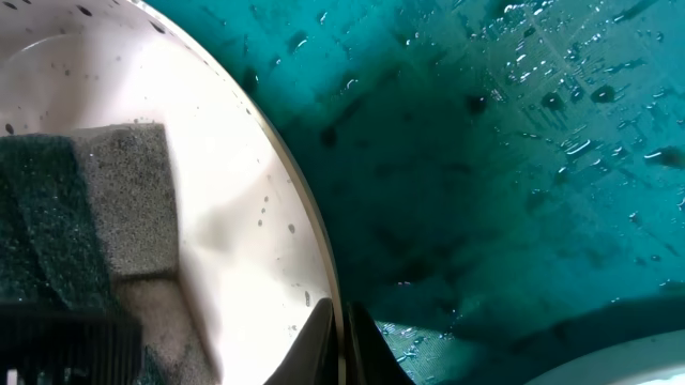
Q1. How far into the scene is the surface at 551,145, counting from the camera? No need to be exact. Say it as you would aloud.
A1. eight centimetres

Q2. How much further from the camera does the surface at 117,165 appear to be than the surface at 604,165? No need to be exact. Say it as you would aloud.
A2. three centimetres

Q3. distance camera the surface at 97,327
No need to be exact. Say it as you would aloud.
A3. eight centimetres

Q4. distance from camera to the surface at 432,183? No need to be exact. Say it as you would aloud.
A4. nine centimetres

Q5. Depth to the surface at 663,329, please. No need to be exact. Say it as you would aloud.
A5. eight centimetres

